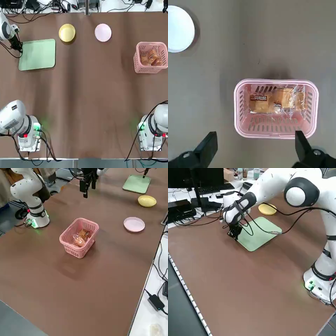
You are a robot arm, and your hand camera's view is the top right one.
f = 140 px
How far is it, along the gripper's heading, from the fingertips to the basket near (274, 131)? Something like 0.319 meters.
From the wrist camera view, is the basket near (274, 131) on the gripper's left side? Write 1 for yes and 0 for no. 0
